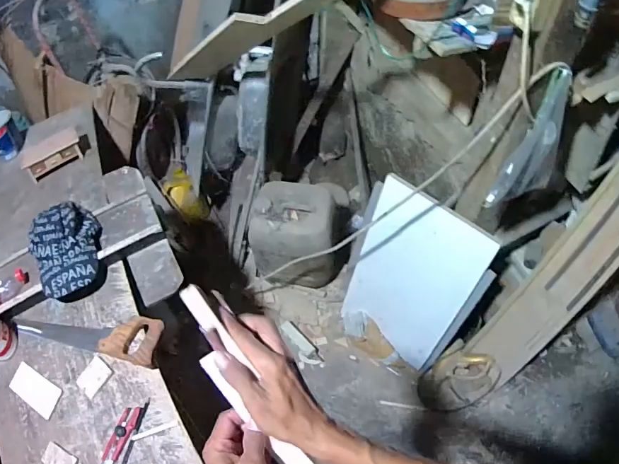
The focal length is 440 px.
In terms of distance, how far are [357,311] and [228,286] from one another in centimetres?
53.4

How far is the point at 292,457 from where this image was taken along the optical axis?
0.42 metres

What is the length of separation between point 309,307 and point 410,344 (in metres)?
0.45

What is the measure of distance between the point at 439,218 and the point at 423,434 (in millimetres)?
868

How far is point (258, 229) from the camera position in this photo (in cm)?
152.5

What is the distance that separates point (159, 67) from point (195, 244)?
116.5cm

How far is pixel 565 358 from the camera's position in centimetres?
157.0

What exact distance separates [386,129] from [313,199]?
38.5 centimetres

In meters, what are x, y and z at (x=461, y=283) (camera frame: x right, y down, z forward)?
(0.461, 0.162, 1.269)

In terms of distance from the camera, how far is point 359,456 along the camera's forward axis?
364mm

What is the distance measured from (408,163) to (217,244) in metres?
0.89

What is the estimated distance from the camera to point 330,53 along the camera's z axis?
5.210 ft

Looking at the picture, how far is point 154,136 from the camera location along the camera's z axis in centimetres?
181.0

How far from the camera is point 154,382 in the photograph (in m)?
0.82

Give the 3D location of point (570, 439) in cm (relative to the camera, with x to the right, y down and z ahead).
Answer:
(99.8, 86.5, 136.9)

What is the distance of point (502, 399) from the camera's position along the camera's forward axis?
1.50 metres

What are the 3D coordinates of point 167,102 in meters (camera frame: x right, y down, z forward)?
(-0.644, -0.548, 1.779)

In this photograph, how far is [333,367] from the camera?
1646mm
